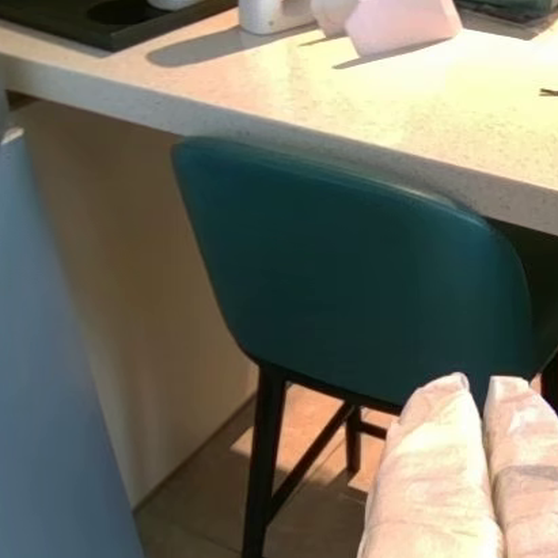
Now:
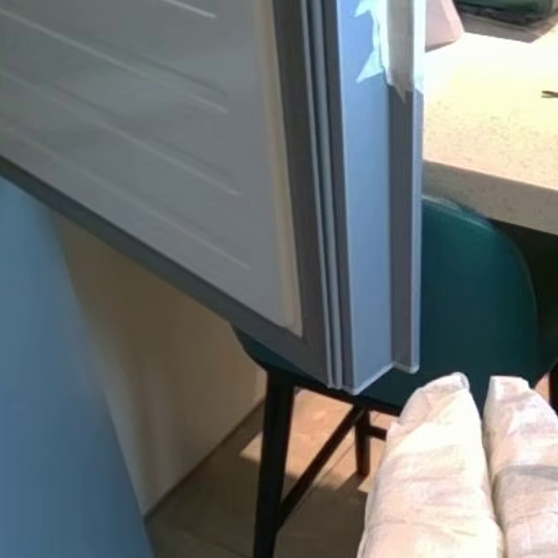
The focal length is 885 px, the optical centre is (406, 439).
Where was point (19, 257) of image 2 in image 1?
[10, 247]
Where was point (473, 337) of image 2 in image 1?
[465, 334]
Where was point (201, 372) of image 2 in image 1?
[192, 365]
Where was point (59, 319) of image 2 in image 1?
[49, 310]
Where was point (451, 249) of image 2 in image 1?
[445, 246]
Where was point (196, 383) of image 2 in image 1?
[187, 376]
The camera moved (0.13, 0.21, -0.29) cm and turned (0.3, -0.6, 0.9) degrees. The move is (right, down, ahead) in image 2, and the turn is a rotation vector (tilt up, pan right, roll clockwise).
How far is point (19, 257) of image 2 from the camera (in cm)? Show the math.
In image 1: (10, 247)
Lens distortion: small
Without the rotation = (10, 247) rotated by (-0.3, 0.6, -0.9) degrees = (19, 259)
Disparity in y = 259 - 257 = 2 px, too small to triangulate
Depth ≈ 92.0 cm
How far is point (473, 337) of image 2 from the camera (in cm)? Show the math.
In image 1: (465, 334)
Lens distortion: small
Without the rotation = (465, 334) rotated by (-0.3, 0.6, -0.9) degrees = (473, 338)
Disparity in y = 338 - 337 = 1 px, too small to triangulate
Depth ≈ 81.8 cm
